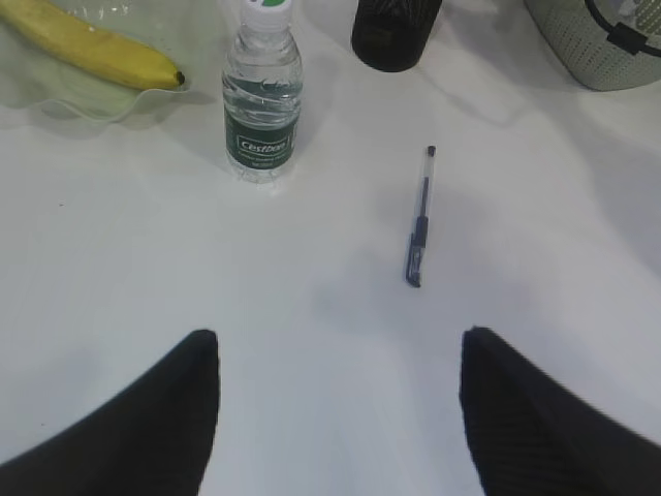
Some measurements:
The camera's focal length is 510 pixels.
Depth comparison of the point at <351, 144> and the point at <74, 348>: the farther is the point at <351, 144>.
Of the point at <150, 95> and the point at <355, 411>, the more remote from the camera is the point at <150, 95>.
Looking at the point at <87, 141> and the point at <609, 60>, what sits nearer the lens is the point at <87, 141>.
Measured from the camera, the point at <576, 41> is 55.1 centimeters away.
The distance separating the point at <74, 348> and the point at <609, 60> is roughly 56.3 centimeters.
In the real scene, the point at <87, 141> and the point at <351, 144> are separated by 23.7 centimeters, point to point.
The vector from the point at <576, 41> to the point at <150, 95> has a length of 44.3 centimeters.
